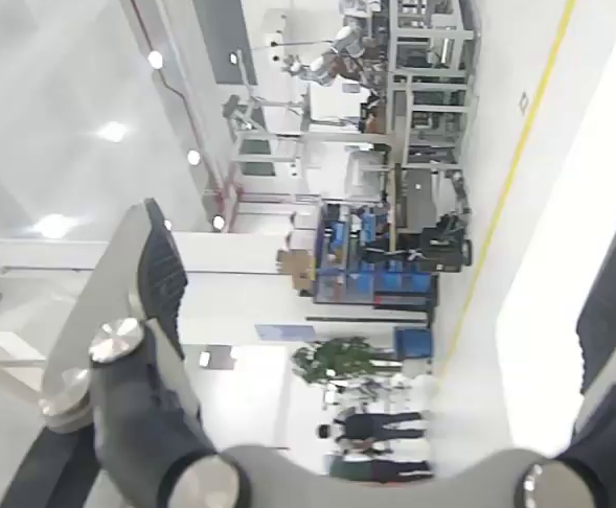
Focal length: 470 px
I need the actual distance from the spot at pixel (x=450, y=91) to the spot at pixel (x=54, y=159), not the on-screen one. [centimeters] Approximately 410.7 centimeters.
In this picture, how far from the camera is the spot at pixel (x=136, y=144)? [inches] Approximately 245.5 inches.
